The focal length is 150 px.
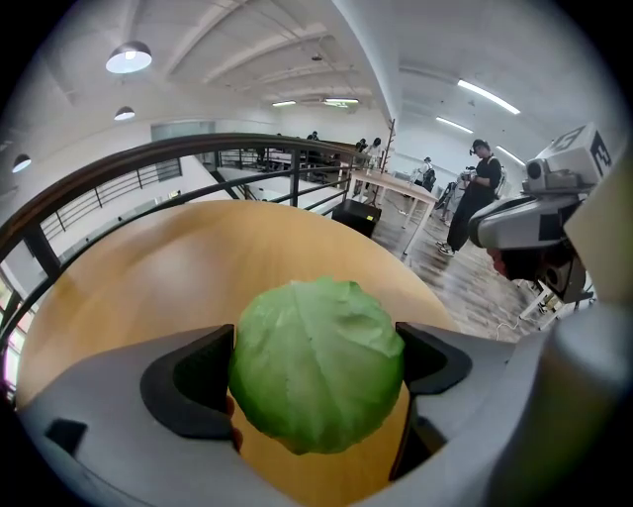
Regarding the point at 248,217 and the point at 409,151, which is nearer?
the point at 248,217

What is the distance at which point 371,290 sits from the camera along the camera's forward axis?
0.230m

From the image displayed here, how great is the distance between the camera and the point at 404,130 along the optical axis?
4333 mm

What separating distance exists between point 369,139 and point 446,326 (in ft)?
21.671

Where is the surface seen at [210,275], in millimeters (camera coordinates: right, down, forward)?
(-173, 39, 209)

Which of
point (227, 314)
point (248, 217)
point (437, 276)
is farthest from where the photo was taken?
point (437, 276)

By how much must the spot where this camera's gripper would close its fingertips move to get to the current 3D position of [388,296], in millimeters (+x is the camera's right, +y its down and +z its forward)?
(107, 19, 114)

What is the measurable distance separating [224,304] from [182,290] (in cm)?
7.9

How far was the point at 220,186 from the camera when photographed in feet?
1.994

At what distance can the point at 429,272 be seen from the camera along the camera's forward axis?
1547 millimetres

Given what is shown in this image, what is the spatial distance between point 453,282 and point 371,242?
1.940m

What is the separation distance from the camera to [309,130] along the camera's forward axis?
16.821ft

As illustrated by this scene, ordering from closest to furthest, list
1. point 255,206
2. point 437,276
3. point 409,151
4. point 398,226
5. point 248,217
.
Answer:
1. point 248,217
2. point 255,206
3. point 437,276
4. point 398,226
5. point 409,151

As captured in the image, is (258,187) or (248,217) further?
(258,187)

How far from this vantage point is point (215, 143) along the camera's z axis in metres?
0.468

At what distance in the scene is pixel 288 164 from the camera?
4.506m

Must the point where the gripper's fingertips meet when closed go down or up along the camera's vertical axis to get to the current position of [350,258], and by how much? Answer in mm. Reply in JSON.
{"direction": "up", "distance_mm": 39}

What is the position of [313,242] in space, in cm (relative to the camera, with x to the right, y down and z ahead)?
(-0.9, -2.1, 31.8)

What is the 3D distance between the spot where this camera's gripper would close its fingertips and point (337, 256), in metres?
0.186

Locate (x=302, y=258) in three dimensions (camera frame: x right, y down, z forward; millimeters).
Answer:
(-28, 13, 270)

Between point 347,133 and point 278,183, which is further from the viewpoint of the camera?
point 347,133

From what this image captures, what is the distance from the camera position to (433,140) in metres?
4.013

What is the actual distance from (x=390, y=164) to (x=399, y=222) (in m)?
4.152

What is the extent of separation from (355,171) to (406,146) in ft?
17.446

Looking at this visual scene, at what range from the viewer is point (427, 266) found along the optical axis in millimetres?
1633

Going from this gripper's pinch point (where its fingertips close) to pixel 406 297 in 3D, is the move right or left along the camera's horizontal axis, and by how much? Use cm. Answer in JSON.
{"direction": "right", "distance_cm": 14.2}

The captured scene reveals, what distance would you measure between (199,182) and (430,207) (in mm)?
5149
